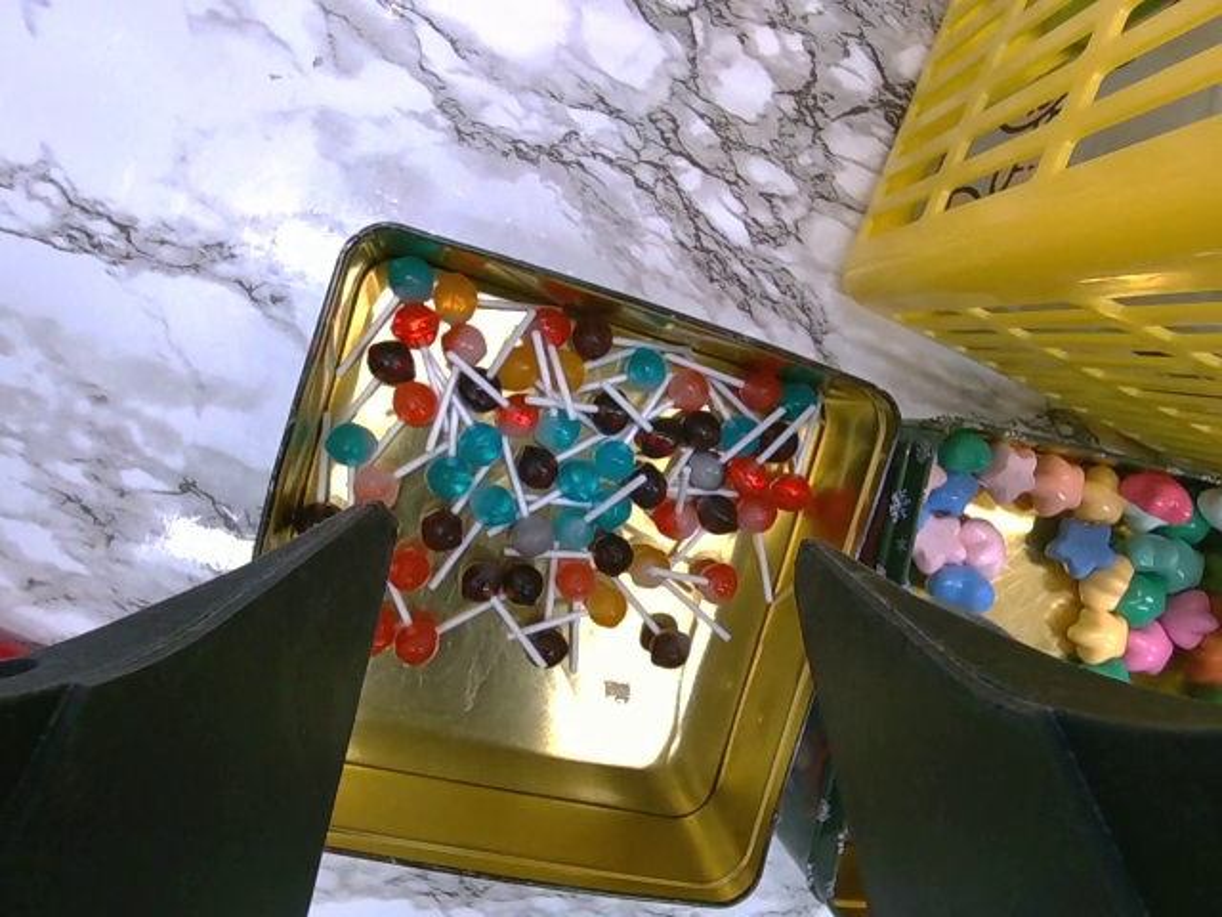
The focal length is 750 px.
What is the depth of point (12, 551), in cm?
22.9
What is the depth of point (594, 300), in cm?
22.6
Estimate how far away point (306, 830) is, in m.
0.11
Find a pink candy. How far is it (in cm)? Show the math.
Pixel: (1148, 654)
Edge pixels: (1148, 625), (1148, 673)
Apparent size = 673 − 625 = 48 px
Physical size ≈ 2.0 cm
Distance from the camera = focal length × physical size ÷ apparent size = 750 × 2.0 ÷ 48 = 31.2 cm
